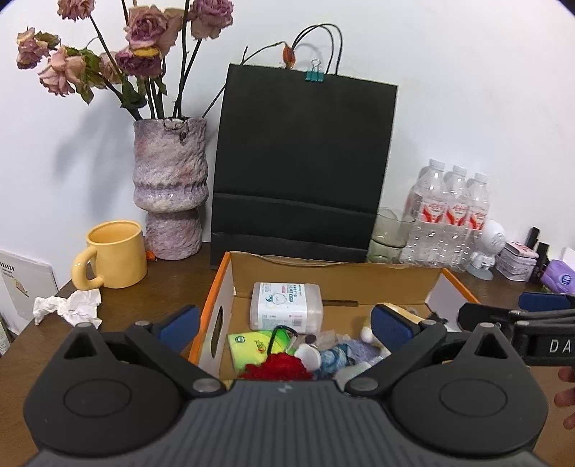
Input: From the camera, how far is the point at column 135, row 219 (m)? No need to be exact.
Output: ~0.52m.
Input: From the camera, how far is the point at column 348, row 138 (m)? No need to be exact.
Output: ~0.36m.
Input: Does the point at column 148, row 249 lie farther from the camera than the point at column 247, row 116? Reply YES or NO.
Output: YES.
